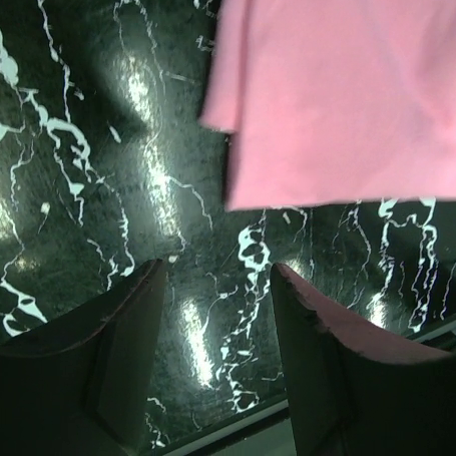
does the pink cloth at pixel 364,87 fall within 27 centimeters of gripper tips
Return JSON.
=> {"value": true}
